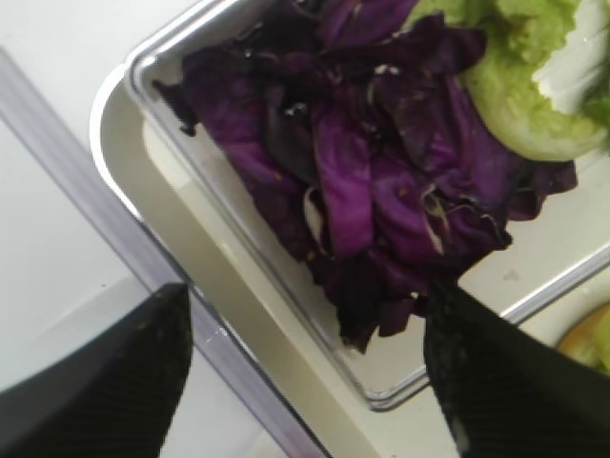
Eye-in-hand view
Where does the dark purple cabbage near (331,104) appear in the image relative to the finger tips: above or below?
In the image, the dark purple cabbage near (331,104) is above the finger tips.
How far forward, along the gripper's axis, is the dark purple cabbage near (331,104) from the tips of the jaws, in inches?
The dark purple cabbage near (331,104) is 2.1 in ahead.
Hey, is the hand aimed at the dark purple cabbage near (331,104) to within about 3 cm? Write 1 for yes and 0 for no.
0
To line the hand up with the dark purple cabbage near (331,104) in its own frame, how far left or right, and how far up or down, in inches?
To center the dark purple cabbage near (331,104) on the tool axis, the gripper moves 0.3 in right and 1.8 in up.
